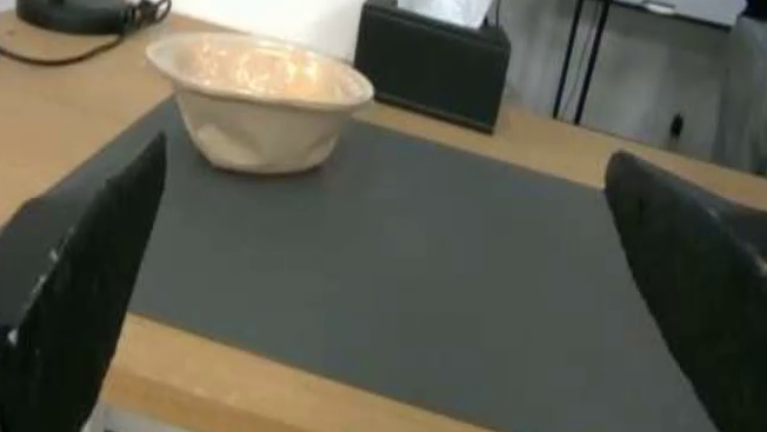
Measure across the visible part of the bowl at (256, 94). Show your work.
Real span: about 13.7 cm
Edge pixels: (245, 171), (265, 37)
Span in the image = sqrt((265 - 245)^2 + (171 - 37)^2) = 135 px
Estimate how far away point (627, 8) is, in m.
2.61
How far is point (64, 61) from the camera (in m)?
0.65
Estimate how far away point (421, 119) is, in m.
0.75
